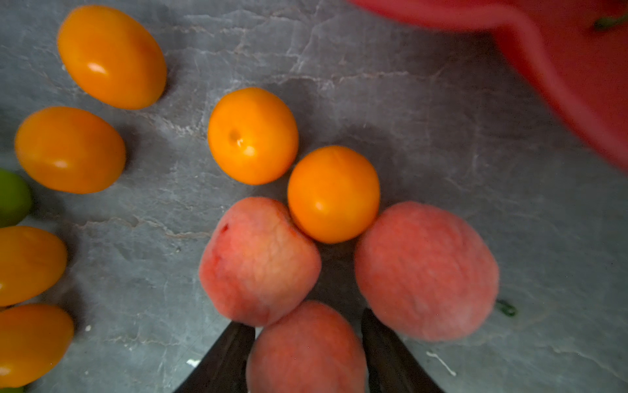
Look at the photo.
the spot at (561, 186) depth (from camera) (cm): 8.7
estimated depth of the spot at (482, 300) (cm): 6.1
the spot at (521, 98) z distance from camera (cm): 8.6
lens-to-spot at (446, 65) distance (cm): 8.8
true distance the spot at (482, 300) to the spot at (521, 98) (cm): 7.6
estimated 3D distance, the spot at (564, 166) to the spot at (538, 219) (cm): 2.1
